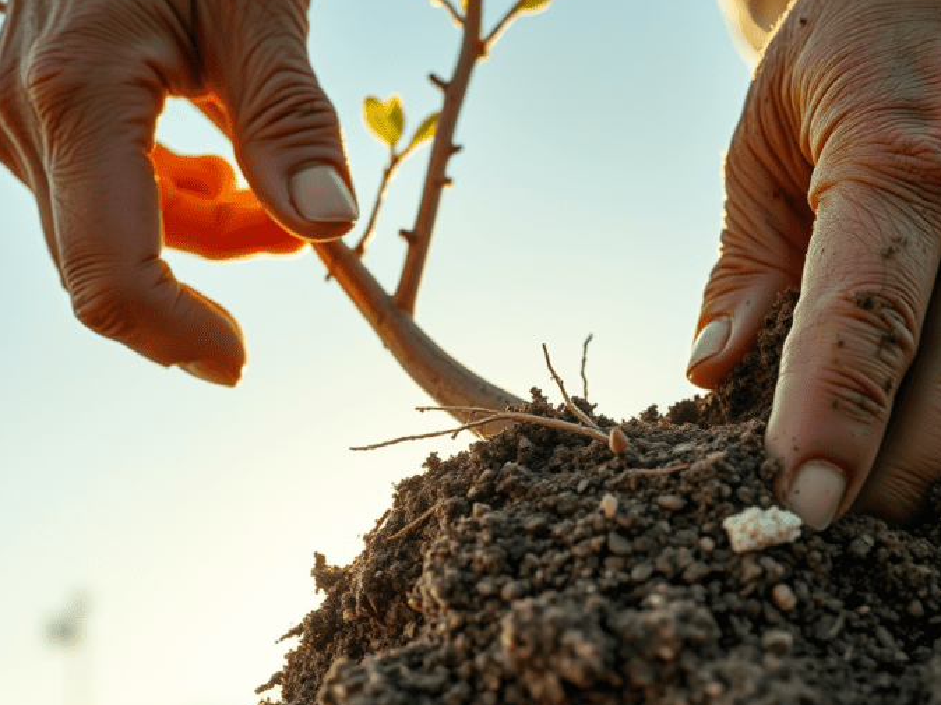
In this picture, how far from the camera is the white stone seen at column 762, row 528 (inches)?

6.7 in.

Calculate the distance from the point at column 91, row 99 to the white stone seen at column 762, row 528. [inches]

7.5 in.

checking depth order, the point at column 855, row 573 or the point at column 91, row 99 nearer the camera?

The point at column 855, row 573.

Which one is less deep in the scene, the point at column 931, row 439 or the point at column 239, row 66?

The point at column 931, row 439.

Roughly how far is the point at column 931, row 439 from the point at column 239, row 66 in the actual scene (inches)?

7.7 in.

